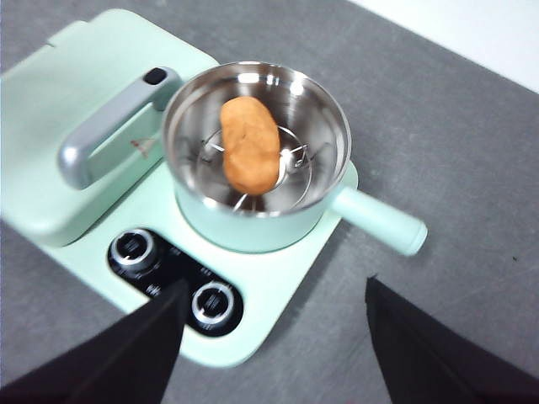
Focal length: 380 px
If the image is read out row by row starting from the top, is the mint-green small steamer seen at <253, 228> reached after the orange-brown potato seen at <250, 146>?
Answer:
Yes
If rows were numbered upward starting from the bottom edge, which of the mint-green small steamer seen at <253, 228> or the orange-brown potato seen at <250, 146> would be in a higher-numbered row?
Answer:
The orange-brown potato
